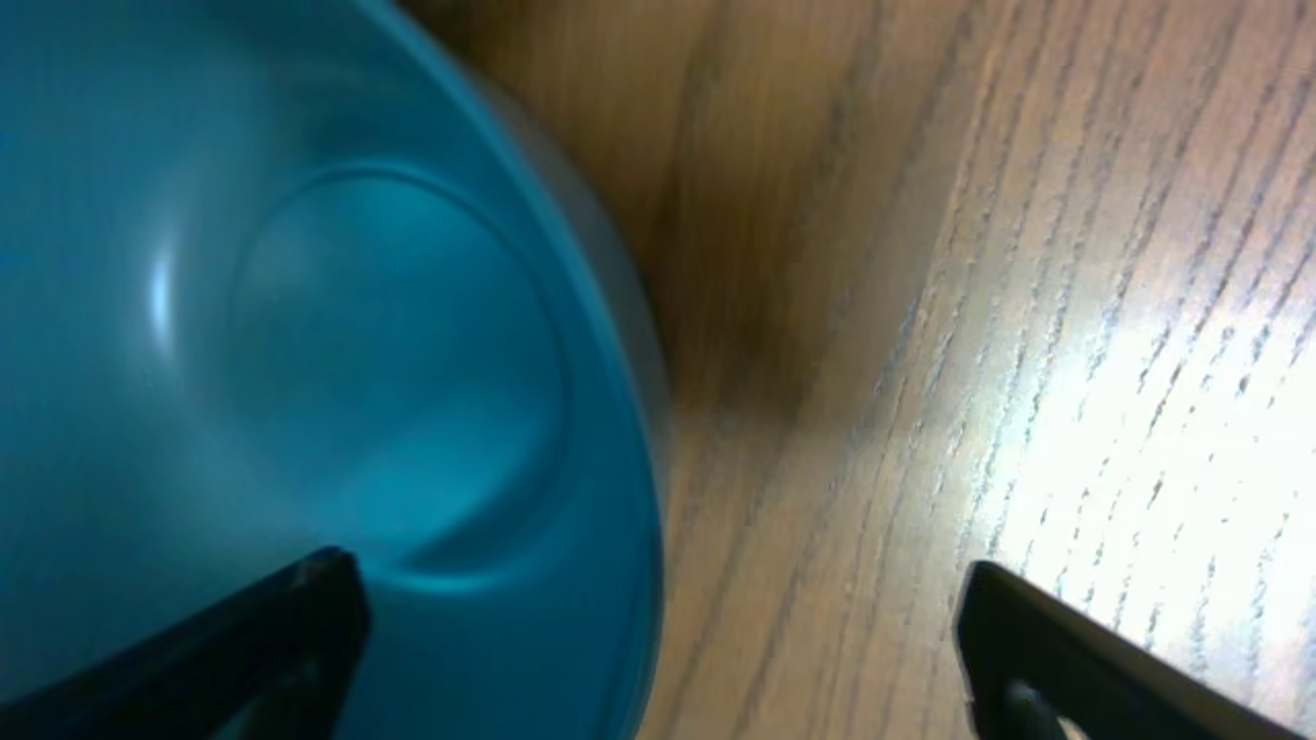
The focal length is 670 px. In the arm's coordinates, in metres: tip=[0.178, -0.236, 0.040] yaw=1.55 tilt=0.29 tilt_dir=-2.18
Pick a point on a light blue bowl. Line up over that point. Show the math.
Light blue bowl: pixel (332, 348)
Spot straight below the gripper: (713, 465)
Error right in the picture: about -0.086 m
Error up in the picture: about 0.023 m
Picture right, in the arm's axes = (cos(yaw), sin(yaw)) = (cos(1.55), sin(1.55)) = (0.021, 1.000)
Picture up, in the arm's axes = (-sin(yaw), cos(yaw)) = (-1.000, 0.021)
Move = error right * picture right + error up * picture up = -0.086 * (0.021, 1.000) + 0.023 * (-1.000, 0.021) = (-0.025, -0.086) m
New position = tip + move = (0.178, -0.236) + (-0.025, -0.086) = (0.153, -0.322) m
Length of the move = sqrt((-0.025)^2 + (-0.086)^2) = 0.090 m
Lined up before the move (within 0.02 m)? 0.090 >= 0.02, so no
